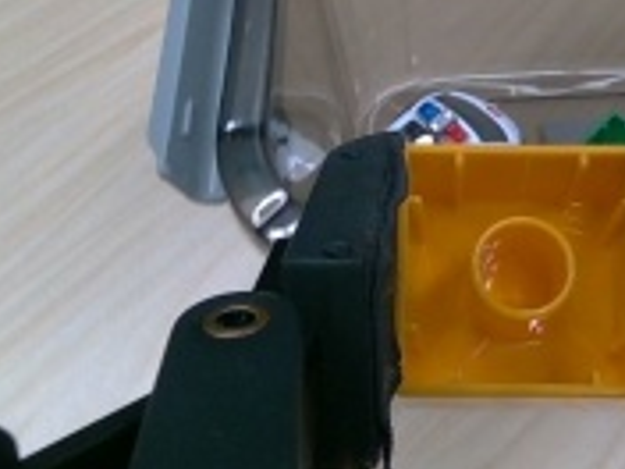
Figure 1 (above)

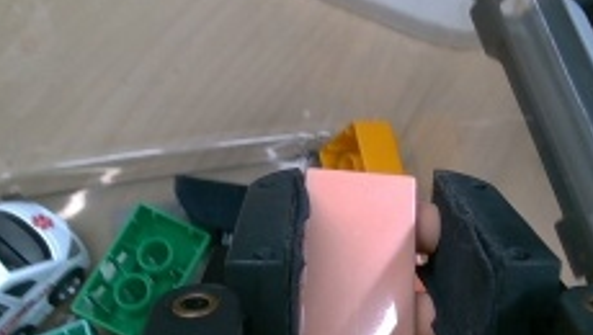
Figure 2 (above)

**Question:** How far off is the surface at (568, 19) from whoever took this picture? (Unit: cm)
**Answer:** 15.5

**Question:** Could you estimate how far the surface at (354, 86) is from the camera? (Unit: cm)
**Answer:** 28.9

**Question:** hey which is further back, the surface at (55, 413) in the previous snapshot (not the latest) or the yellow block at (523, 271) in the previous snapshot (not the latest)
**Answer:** surface at (55, 413) in the previous snapshot (not the latest)

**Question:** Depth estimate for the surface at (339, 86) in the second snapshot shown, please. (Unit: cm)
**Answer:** 28.8

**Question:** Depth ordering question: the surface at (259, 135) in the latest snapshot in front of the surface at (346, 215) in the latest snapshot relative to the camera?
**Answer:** No

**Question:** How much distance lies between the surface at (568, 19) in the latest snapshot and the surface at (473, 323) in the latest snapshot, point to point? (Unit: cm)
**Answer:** 11.0

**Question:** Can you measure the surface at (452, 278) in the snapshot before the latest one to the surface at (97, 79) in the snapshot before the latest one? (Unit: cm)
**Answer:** 27.7

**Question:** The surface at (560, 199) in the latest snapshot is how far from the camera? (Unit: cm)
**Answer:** 15.0

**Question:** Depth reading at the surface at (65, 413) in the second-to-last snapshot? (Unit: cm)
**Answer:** 28.3

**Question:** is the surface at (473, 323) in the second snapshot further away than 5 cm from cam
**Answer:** Yes

